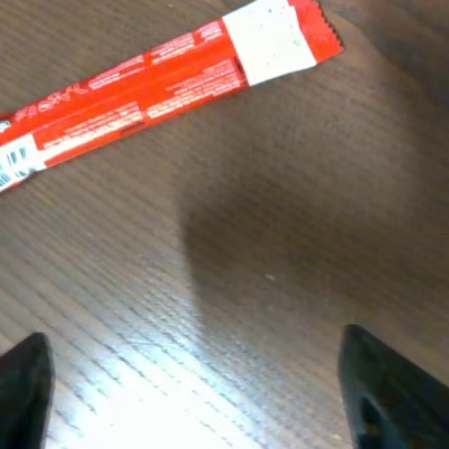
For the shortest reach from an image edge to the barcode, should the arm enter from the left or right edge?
Left
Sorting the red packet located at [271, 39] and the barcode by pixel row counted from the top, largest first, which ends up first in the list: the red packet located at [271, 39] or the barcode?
The barcode
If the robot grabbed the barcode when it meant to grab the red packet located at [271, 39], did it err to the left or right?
Left
